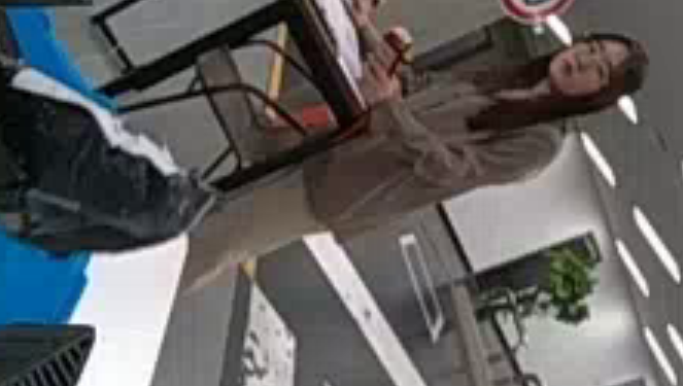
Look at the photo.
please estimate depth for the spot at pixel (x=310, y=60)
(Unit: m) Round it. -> 1.3
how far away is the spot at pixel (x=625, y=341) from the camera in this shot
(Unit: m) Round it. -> 10.4
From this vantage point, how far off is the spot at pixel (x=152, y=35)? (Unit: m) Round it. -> 2.9
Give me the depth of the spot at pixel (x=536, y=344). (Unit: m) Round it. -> 10.4
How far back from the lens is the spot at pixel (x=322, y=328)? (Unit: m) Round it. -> 3.7
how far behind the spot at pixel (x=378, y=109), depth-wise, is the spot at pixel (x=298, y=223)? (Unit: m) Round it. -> 0.3
